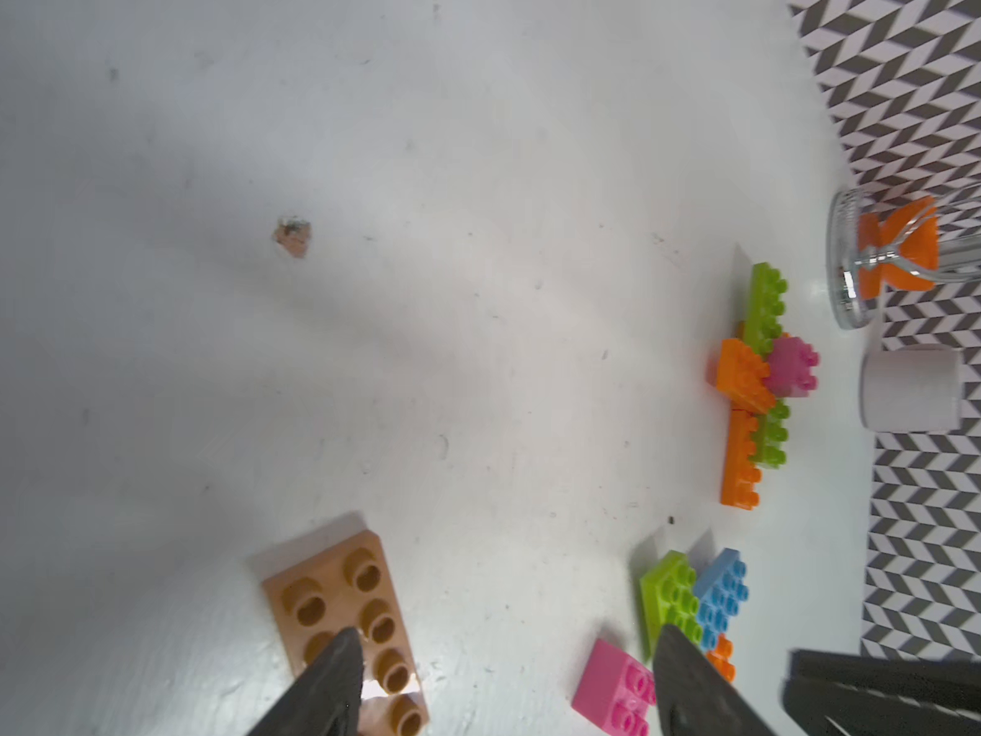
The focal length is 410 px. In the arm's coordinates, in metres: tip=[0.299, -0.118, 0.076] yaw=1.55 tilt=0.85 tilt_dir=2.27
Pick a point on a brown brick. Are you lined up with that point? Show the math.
Brown brick: pixel (333, 593)
Going straight down, the gripper lands at: (390, 576)
Offset right in the image ≈ -0.017 m
Offset up in the image ≈ -0.001 m
Image right, in the arm's axes = (cos(yaw), sin(yaw)) = (cos(1.55), sin(1.55)) = (0.021, 1.000)
Image up, in the arm's axes = (-sin(yaw), cos(yaw)) = (-1.000, 0.021)
Move = offset right · image right + offset up · image up = -0.017 · (0.021, 1.000) + (-0.001) · (-1.000, 0.021) = (0.001, -0.017) m
Goal = tip + move = (0.299, -0.118) + (0.001, -0.017) = (0.300, -0.135) m
Distance to move = √(0.001² + (-0.017)²) = 0.017 m
Lined up (within 0.02 m)? 0.017 < 0.02, so yes
